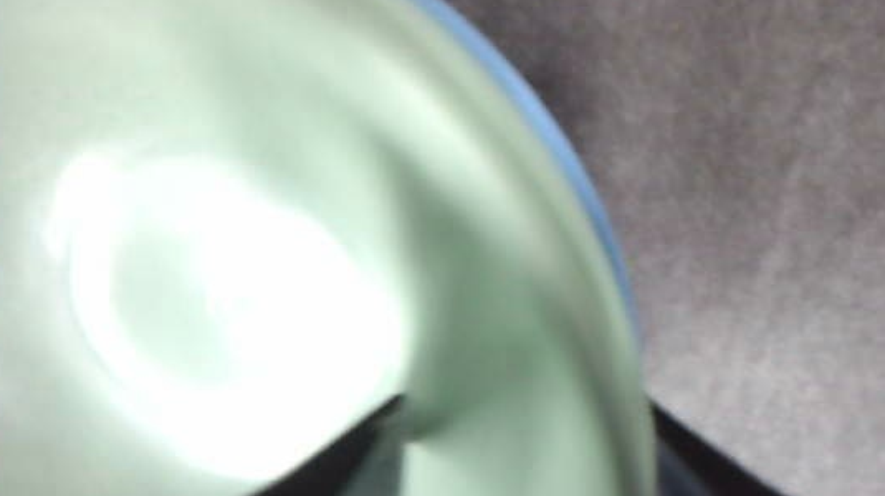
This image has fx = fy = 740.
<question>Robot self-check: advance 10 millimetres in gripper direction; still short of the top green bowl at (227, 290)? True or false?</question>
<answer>True.</answer>
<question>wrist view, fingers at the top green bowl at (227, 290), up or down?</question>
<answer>Up.</answer>
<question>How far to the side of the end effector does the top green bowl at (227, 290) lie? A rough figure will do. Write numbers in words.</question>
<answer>Fifty-nine millimetres to the left.</answer>
